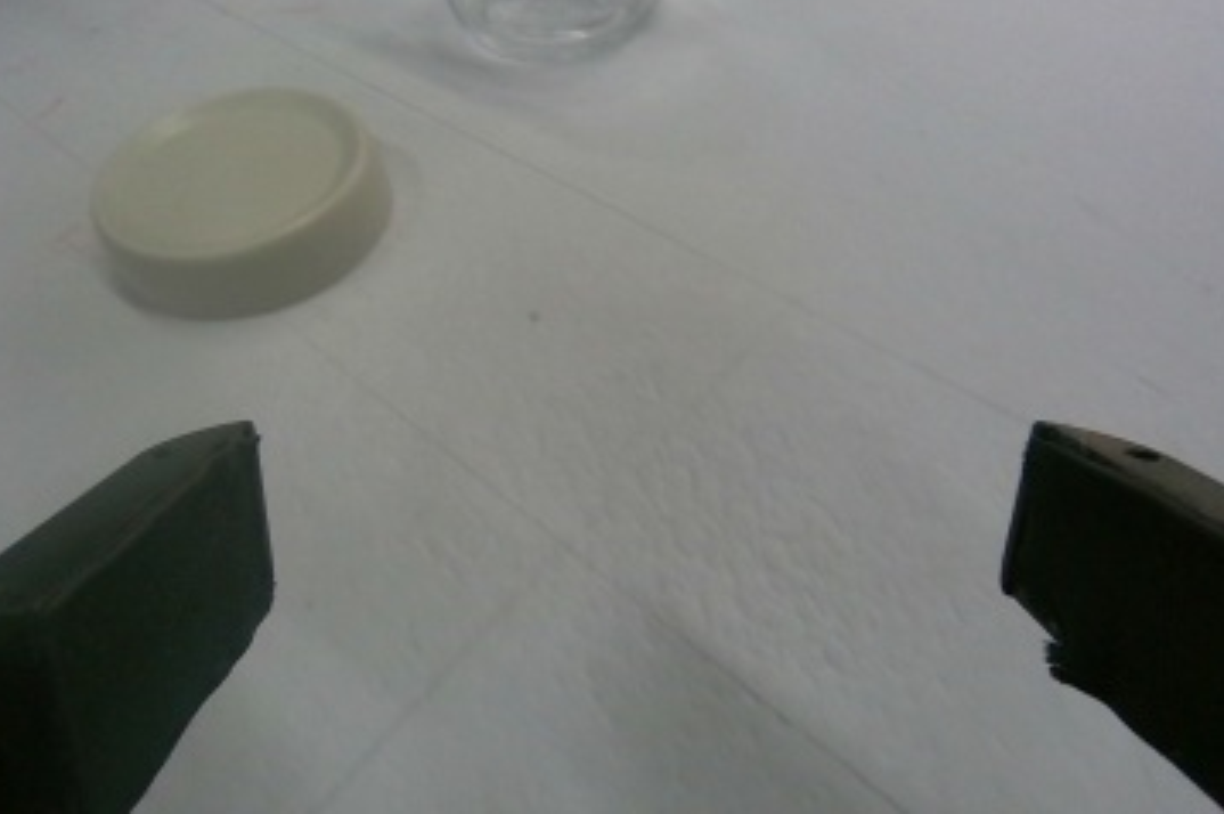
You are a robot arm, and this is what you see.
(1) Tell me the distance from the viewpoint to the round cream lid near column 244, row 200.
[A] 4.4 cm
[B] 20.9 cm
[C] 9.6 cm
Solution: B
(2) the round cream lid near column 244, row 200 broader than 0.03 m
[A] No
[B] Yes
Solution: B
